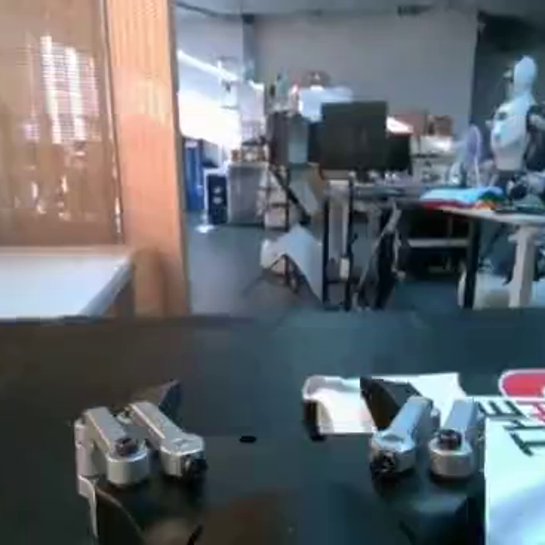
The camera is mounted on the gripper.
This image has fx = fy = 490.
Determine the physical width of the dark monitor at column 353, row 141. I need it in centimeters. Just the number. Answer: 32
